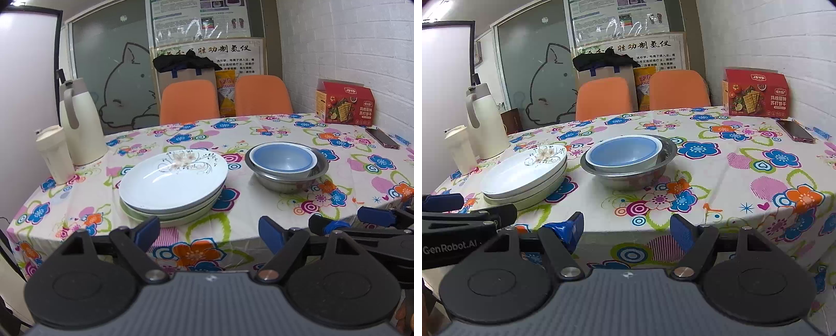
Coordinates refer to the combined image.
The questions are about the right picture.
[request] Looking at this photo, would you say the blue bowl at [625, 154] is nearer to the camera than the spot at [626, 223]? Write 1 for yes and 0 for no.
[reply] 0
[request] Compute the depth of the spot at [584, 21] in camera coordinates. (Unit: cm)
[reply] It's 121.9 cm away.
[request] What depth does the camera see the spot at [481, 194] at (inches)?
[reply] The spot at [481, 194] sits about 12.7 in away.
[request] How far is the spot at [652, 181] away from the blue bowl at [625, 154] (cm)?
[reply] It comes to 8.5 cm.
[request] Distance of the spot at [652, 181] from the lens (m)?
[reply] Its depth is about 0.268 m.
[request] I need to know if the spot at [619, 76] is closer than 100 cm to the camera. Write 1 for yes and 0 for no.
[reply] 0
